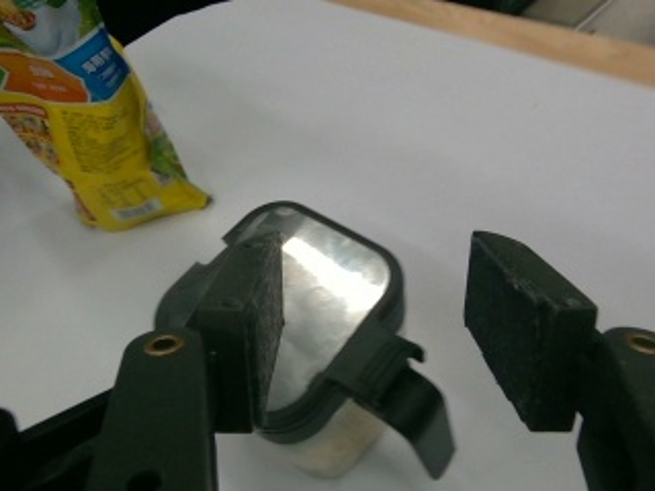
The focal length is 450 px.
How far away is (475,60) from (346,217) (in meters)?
0.20

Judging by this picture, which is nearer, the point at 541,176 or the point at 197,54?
the point at 541,176

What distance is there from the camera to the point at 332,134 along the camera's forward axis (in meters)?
0.34

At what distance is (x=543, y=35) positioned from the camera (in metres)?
0.40

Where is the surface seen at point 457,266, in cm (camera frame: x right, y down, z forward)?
(7.3, 1.2, 24.6)

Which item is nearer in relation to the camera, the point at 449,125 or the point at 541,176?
the point at 541,176

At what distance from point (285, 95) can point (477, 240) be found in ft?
1.08

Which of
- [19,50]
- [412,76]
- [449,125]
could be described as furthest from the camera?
[412,76]

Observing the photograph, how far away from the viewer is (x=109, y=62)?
0.743 feet

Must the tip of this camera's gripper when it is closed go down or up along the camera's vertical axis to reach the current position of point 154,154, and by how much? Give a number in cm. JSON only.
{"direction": "up", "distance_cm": 6.4}

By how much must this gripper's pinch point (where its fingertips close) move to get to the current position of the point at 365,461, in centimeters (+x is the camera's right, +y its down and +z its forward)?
(0.5, 8.9, 8.4)

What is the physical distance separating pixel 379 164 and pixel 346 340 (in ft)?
0.64

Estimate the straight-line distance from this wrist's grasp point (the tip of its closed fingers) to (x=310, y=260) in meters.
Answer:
0.05

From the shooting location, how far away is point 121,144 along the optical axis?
10.33 inches

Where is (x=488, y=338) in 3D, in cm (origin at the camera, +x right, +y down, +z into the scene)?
(3.3, 1.9, 9.0)

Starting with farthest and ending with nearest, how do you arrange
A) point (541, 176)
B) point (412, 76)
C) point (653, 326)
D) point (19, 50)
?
point (412, 76)
point (541, 176)
point (19, 50)
point (653, 326)

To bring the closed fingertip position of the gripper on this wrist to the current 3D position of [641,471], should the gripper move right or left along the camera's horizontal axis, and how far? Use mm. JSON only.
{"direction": "right", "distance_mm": 25}

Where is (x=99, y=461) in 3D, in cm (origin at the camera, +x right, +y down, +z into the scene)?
(-2.5, 2.4, 5.0)

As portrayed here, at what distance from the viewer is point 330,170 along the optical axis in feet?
1.04

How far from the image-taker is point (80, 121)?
0.830 ft

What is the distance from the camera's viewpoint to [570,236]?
243 millimetres

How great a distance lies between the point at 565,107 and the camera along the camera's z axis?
12.14 inches

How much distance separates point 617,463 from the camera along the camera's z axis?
2.37 inches

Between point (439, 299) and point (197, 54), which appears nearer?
point (439, 299)

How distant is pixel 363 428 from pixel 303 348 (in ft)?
0.21

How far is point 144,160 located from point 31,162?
195 millimetres

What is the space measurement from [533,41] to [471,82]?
10.7 centimetres
